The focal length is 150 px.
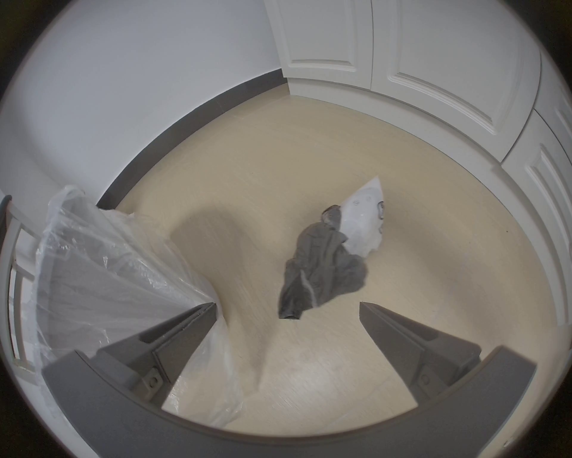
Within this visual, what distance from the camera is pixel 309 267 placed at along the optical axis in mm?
140

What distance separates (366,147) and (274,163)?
9.20 inches

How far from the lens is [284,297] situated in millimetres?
142

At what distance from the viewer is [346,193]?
28.0 cm

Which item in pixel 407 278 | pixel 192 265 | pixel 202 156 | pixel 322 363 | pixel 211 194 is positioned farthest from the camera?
pixel 202 156

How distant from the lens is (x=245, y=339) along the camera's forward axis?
0.20 meters

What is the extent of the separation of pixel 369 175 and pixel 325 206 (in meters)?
0.12

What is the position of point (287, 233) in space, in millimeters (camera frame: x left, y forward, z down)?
(-2, 268, 7)

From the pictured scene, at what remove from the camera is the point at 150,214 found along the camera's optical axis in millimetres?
391

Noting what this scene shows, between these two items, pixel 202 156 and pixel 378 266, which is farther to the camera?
pixel 202 156

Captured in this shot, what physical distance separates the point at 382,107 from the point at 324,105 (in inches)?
8.63

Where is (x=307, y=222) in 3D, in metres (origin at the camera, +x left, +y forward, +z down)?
(-0.038, 0.270, -0.013)

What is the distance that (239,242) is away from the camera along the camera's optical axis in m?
0.28

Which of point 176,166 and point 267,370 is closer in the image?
point 267,370

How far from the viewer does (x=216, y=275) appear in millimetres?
261

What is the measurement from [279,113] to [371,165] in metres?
0.41

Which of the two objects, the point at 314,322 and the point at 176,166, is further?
the point at 176,166

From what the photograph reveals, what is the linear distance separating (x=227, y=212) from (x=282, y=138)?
0.872ft

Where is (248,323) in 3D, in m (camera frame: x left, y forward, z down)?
(0.058, 0.215, 0.146)

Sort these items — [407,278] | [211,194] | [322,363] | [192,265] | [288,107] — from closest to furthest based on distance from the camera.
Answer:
[322,363]
[407,278]
[192,265]
[211,194]
[288,107]

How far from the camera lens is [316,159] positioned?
33.6 cm

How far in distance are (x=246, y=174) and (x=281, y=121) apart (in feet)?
0.87

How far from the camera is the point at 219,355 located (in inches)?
7.60
